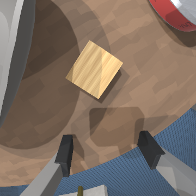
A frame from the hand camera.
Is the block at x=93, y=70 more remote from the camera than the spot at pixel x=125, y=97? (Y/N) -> N
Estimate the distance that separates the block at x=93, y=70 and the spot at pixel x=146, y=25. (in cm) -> Roughly 7.0cm
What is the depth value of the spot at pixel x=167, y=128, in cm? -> Roughly 121.6cm
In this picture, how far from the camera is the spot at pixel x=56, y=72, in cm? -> Roughly 10.4cm
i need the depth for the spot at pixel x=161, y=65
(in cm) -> Roughly 10.9cm
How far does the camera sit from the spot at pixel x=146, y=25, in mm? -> Roughly 96mm
